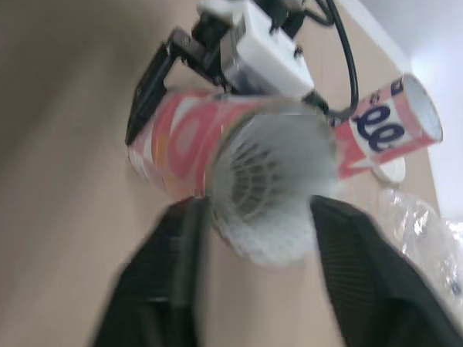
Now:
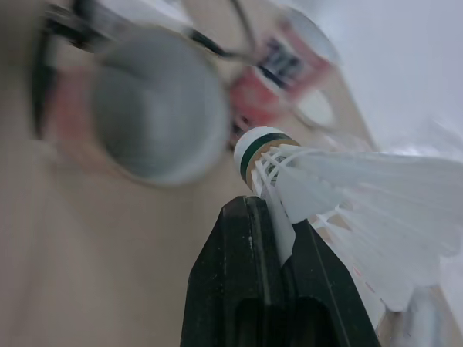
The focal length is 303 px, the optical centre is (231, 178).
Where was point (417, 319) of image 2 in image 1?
out of view
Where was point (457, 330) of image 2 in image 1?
out of view
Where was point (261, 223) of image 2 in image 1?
on the gripper
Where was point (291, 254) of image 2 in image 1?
on the gripper
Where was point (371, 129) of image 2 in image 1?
[442, 194]
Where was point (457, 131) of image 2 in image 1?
out of view
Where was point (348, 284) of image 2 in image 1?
on the gripper
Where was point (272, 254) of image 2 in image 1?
on the gripper
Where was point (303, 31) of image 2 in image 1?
[413, 98]
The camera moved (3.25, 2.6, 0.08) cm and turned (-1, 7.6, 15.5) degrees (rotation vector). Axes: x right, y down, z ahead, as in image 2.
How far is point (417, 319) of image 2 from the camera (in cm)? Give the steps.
Match in image 1: out of view, so can't triangulate
Estimated depth ≈ 37.0 cm
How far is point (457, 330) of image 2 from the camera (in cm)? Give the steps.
Match in image 1: out of view, so can't triangulate
Estimated depth ≈ 48.9 cm
